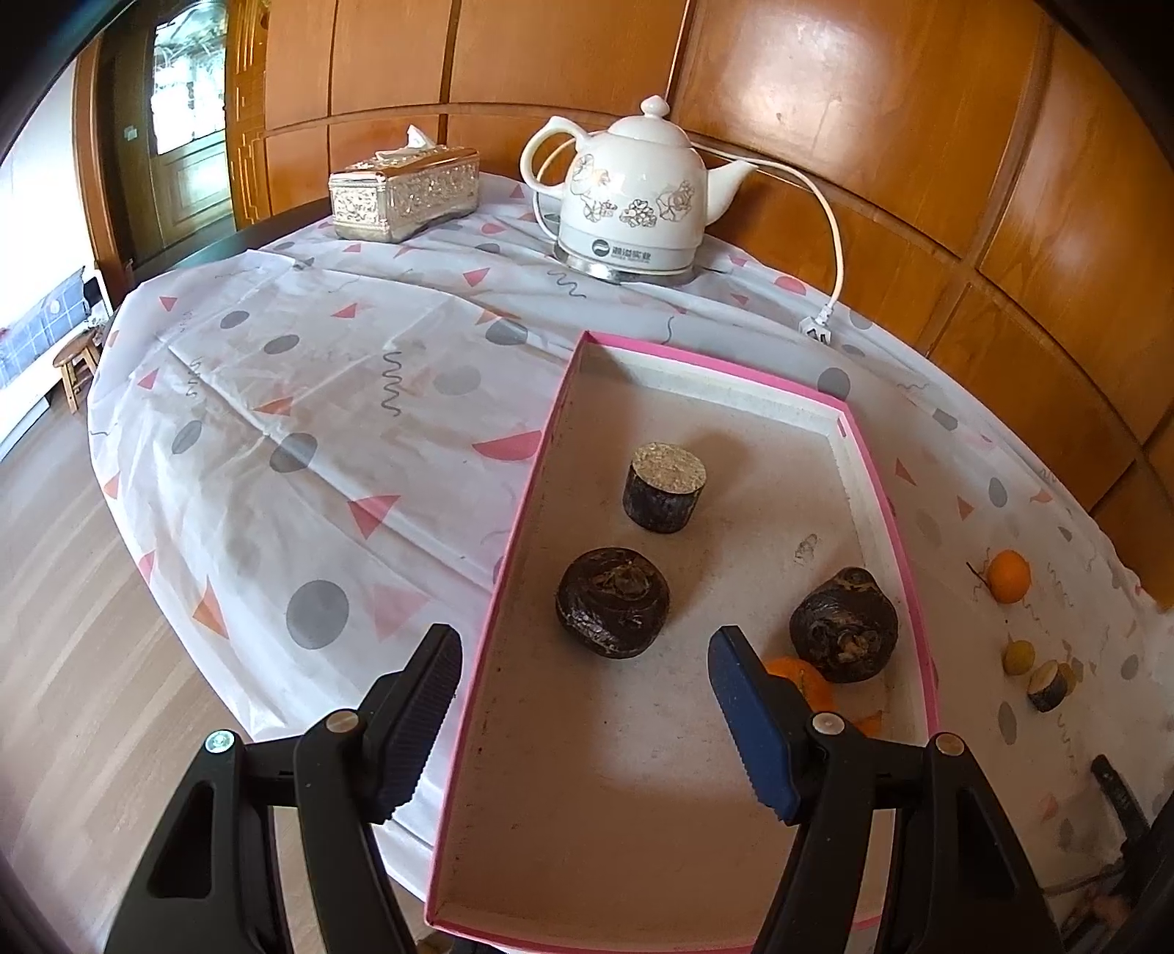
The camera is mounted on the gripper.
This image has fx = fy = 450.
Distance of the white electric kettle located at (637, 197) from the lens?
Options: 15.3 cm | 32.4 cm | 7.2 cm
32.4 cm
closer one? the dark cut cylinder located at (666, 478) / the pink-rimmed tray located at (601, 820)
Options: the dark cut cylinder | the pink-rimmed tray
the pink-rimmed tray
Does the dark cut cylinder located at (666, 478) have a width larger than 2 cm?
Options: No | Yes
Yes
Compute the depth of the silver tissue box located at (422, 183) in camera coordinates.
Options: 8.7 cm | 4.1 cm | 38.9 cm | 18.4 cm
38.9 cm
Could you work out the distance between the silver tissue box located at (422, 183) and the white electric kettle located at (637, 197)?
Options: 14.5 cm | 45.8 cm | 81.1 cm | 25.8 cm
25.8 cm
